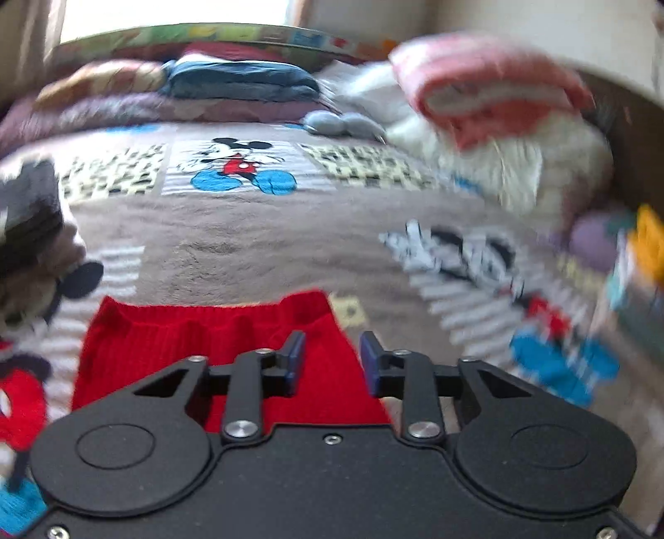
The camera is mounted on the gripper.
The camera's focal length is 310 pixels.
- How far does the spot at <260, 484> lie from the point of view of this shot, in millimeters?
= 45
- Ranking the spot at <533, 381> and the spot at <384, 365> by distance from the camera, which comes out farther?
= spot at <533, 381>
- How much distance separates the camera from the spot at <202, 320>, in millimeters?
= 243
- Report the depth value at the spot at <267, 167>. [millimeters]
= 570
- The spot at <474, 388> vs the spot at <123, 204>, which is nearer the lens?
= spot at <474, 388>
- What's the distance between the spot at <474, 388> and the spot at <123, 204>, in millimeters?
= 482
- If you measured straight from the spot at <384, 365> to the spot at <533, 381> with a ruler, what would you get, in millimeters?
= 245
